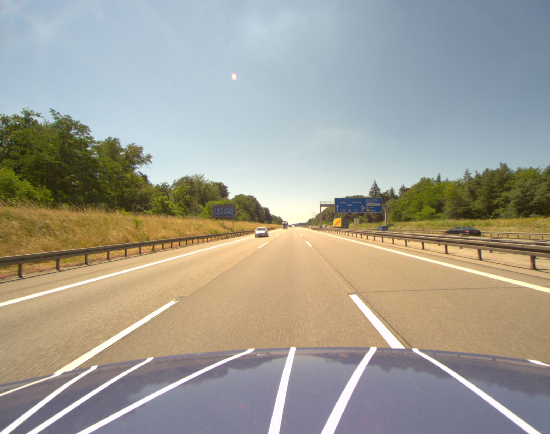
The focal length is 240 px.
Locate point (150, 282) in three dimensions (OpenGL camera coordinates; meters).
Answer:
(-3.90, -2.11, -7.78)

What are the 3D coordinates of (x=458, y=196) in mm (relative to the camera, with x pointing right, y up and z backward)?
(41533, 4671, -50803)

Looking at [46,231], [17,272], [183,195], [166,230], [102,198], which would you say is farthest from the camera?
[183,195]

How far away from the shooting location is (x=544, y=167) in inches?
1712

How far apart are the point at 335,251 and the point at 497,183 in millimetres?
57547

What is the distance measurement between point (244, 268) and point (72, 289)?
5209 mm

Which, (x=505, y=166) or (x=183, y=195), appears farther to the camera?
(x=183, y=195)

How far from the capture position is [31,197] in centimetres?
2357

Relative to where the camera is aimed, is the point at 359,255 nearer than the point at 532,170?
Yes

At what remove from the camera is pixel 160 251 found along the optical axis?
59.2 ft

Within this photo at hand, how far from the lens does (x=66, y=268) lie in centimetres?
1117

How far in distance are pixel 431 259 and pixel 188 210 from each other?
67.1 meters

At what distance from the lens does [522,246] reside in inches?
92.8

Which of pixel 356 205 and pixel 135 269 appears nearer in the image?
pixel 135 269

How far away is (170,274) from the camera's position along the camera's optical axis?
8989 millimetres

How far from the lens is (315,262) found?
10.1m

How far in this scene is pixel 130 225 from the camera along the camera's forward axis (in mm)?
21080

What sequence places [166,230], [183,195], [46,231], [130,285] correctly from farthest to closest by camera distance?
[183,195] > [166,230] > [46,231] > [130,285]

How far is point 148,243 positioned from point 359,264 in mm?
13865

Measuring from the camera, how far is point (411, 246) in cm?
1462

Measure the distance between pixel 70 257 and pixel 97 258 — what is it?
8.32ft

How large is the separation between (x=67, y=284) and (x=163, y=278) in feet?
9.61

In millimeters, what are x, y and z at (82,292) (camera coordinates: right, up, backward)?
(-5301, -2123, -6954)
